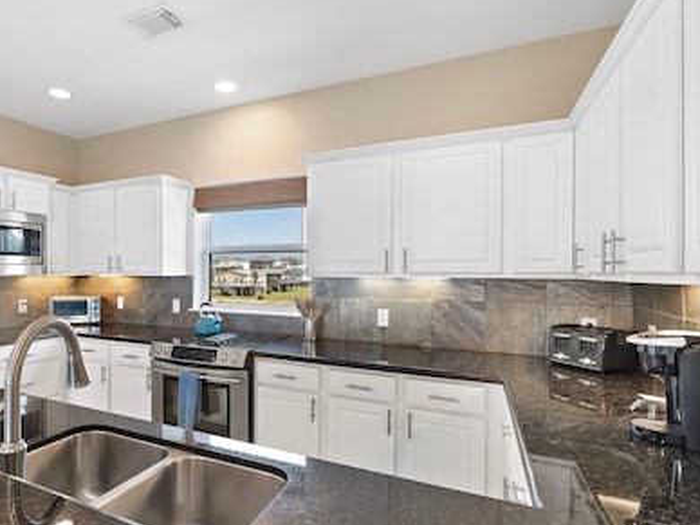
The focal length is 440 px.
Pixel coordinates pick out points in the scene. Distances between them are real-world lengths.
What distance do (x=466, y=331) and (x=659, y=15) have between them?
1.96m

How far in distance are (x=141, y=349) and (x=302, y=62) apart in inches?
93.2

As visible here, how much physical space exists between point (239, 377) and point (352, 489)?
74.8 inches

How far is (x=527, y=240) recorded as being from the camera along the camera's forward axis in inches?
106

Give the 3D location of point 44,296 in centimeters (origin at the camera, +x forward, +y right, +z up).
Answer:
(373, -295, -33)

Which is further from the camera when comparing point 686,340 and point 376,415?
point 376,415

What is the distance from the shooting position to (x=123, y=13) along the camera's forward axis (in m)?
2.20

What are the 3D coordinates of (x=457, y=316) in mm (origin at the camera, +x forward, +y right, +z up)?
(3064, 662, -357)

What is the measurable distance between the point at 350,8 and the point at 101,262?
9.48 feet

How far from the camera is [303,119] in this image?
11.3ft

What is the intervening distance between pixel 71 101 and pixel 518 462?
3.89 meters

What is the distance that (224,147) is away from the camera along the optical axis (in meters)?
3.64

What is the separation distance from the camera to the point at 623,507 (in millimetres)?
1092

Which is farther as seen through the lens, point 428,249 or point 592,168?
point 428,249

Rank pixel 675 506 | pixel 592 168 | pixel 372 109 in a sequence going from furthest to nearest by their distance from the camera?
pixel 372 109, pixel 592 168, pixel 675 506

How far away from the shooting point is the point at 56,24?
7.33 feet

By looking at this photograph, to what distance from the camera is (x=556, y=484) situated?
119 centimetres

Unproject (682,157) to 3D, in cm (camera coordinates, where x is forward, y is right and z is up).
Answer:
(134, 85, 28)

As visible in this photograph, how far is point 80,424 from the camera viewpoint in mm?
1280

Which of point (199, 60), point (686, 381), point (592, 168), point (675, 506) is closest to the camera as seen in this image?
point (675, 506)

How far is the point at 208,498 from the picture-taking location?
1136mm

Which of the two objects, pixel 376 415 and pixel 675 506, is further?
pixel 376 415

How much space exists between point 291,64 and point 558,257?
80.3 inches
